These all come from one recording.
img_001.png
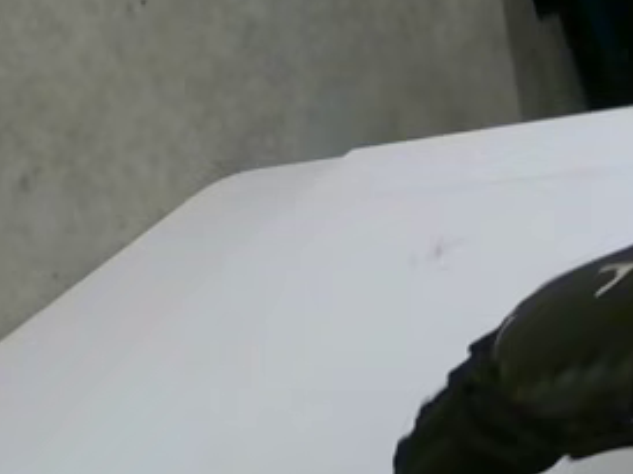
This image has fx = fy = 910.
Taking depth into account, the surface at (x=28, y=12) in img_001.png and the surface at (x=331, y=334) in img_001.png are 47 cm apart.
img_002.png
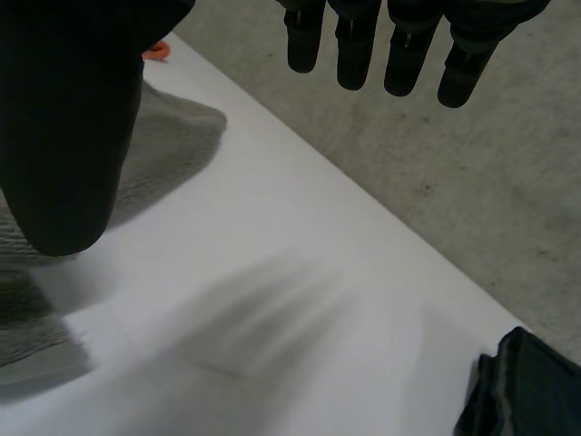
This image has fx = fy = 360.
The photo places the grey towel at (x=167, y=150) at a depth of 41 cm.
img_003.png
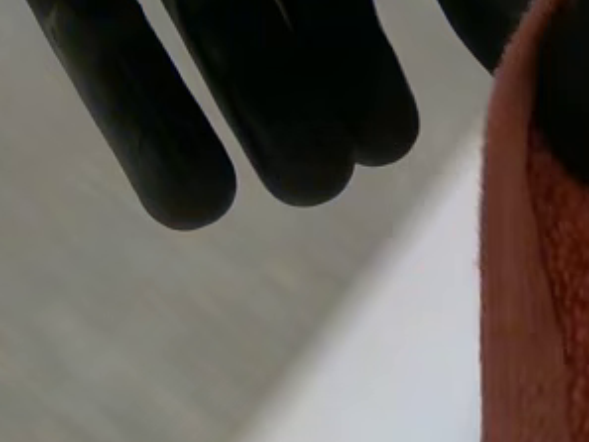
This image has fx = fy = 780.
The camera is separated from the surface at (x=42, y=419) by 60 cm.
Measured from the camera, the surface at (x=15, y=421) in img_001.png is 63 cm away.
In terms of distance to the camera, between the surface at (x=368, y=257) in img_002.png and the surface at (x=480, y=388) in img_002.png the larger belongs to the surface at (x=368, y=257) in img_002.png.
